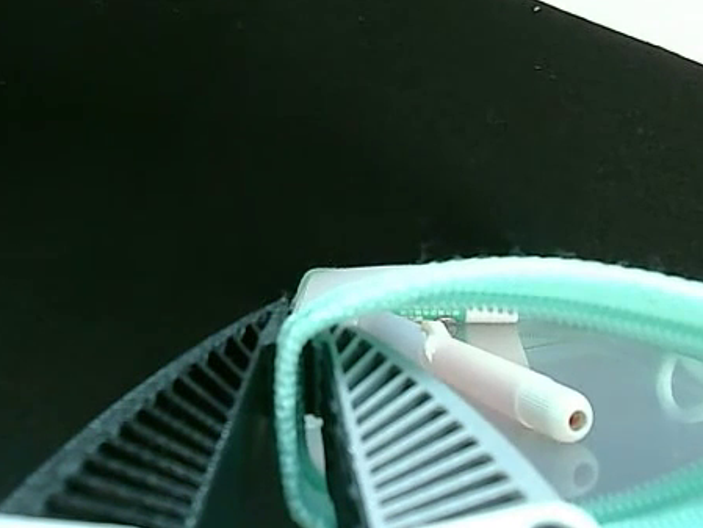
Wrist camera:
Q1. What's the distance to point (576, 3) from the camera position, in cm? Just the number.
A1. 32.4

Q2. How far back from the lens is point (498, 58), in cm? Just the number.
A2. 31.4

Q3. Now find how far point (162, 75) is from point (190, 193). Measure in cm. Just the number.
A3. 5.0

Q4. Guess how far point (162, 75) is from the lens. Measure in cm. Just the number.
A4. 28.0

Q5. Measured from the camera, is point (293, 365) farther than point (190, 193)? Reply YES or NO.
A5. NO

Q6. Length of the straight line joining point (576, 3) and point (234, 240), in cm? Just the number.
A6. 19.3

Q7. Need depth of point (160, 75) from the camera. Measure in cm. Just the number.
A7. 28.0

